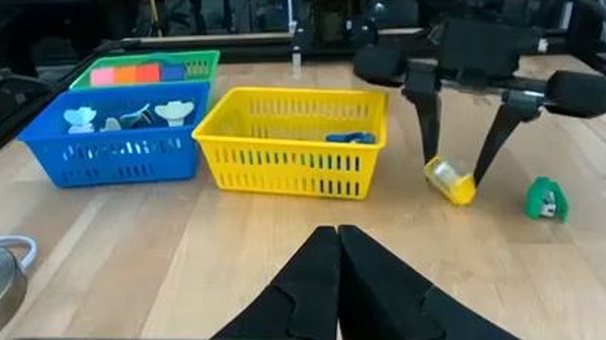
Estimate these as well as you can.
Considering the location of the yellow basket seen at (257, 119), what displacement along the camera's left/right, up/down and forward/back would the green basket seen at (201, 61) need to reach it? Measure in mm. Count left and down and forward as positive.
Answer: -76, +82, -105
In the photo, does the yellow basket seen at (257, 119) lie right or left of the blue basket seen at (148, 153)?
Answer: right
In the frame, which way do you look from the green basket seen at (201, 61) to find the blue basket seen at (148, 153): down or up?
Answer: down
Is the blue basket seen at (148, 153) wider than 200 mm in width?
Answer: No
